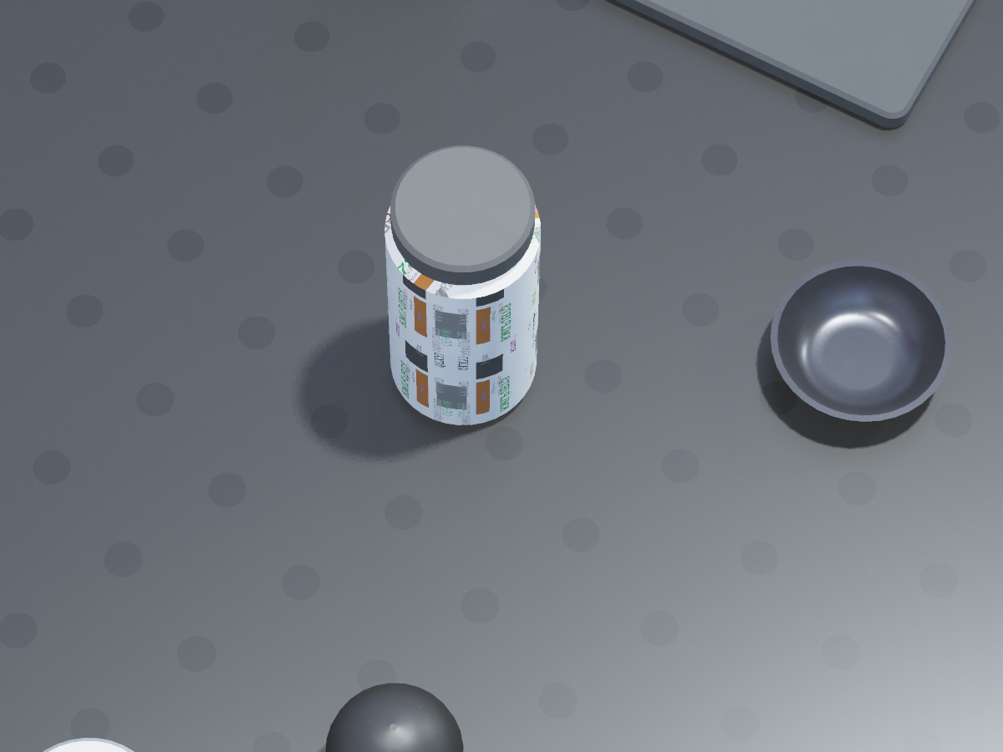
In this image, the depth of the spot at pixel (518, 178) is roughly 1.55 metres.
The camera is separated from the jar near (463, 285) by 1.54 metres.
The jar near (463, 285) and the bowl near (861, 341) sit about 0.22 metres from each other.
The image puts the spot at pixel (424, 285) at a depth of 1.54 metres.
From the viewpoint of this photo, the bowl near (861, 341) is 1.67 metres away.
